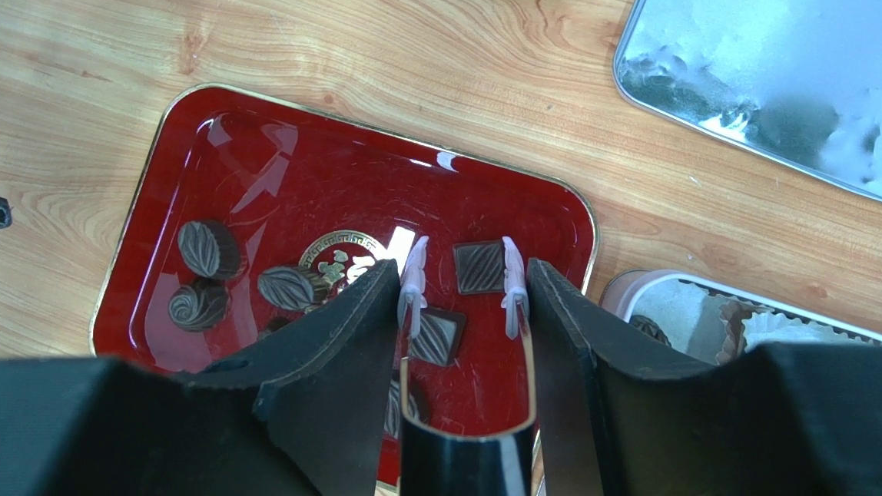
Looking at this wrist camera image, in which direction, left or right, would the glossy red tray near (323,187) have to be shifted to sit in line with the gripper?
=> right
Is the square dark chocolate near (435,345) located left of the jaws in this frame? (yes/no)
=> yes
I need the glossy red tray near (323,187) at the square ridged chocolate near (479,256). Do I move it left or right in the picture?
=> right
